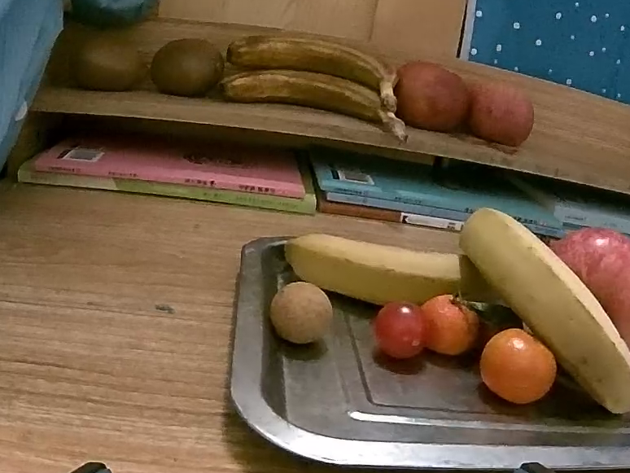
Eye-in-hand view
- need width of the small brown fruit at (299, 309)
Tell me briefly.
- That'd be about 1.1 inches.
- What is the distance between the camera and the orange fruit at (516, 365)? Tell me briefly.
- 9.4 inches from the camera.
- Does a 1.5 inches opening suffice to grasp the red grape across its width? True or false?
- True.
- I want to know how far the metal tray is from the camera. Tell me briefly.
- Its depth is about 8.9 inches.
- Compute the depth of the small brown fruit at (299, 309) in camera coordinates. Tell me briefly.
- Approximately 10.0 inches.
